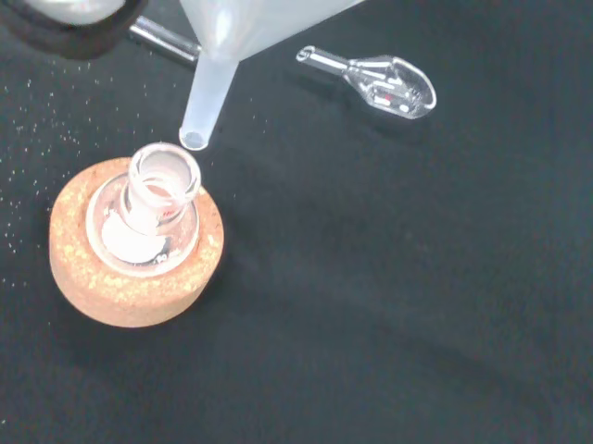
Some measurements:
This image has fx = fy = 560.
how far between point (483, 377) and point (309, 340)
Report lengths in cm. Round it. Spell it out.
eleven centimetres
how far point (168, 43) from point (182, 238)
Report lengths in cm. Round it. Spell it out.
sixteen centimetres
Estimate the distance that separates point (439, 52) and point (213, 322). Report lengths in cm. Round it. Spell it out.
thirty-one centimetres
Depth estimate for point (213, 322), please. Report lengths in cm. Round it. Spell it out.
twenty-nine centimetres
